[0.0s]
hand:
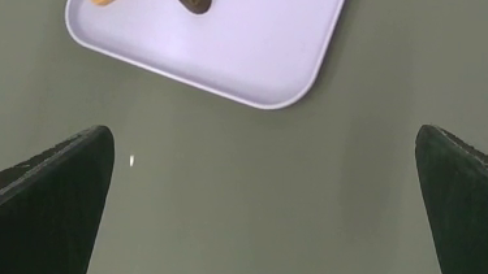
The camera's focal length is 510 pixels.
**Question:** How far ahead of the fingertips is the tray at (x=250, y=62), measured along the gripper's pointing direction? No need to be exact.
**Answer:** 0.16 metres

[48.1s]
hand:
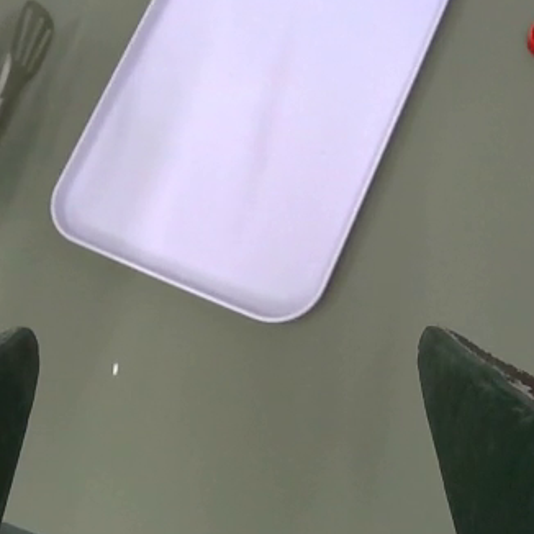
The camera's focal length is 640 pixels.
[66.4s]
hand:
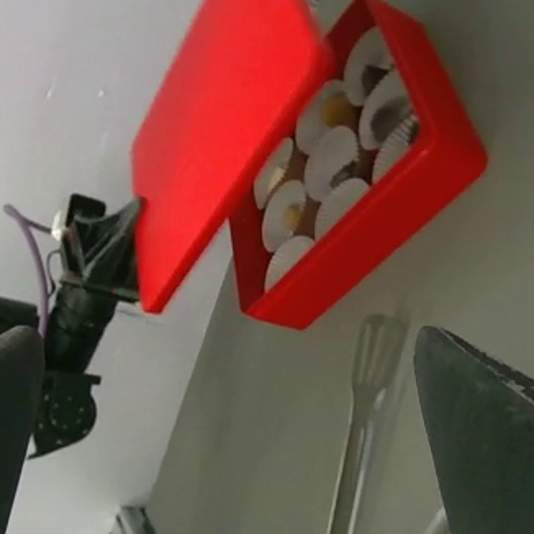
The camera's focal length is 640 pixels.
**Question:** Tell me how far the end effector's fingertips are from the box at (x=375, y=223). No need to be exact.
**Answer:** 0.36 metres

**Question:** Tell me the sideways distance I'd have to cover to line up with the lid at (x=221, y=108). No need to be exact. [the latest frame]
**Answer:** 0.01 metres to the left

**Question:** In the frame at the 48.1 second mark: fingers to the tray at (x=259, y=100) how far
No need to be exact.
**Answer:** 0.35 metres

